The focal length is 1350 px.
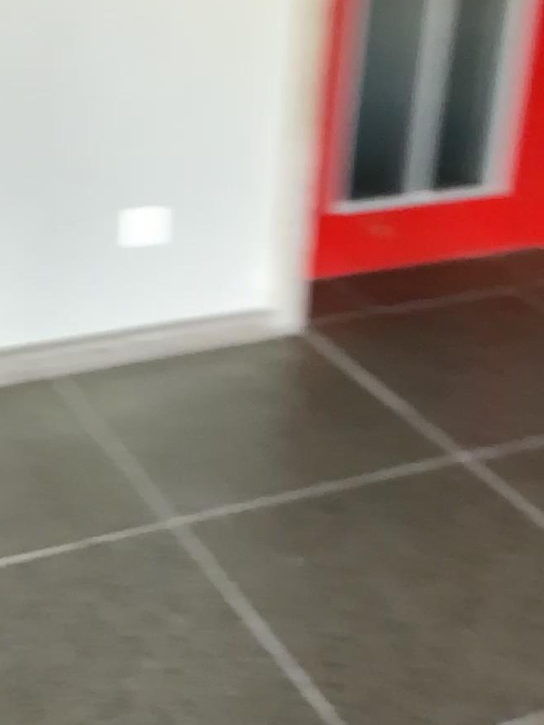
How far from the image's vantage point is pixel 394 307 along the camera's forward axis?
3.56 metres

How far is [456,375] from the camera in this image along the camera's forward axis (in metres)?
3.26

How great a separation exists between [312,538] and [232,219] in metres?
0.90

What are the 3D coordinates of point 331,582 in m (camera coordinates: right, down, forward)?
(0.11, 0.39, 2.46)

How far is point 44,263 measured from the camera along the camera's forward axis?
9.77 ft

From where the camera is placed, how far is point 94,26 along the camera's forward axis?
2.78 metres

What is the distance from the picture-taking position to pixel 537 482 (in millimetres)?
2837

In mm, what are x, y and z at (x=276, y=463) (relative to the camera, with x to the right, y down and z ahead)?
(6, 208, 2818)

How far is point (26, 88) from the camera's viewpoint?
277 centimetres

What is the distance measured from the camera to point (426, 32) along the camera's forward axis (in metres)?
3.52

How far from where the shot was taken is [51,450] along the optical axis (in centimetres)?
278

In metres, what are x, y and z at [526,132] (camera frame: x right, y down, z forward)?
(0.71, -0.64, 3.80)

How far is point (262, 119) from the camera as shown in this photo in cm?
308
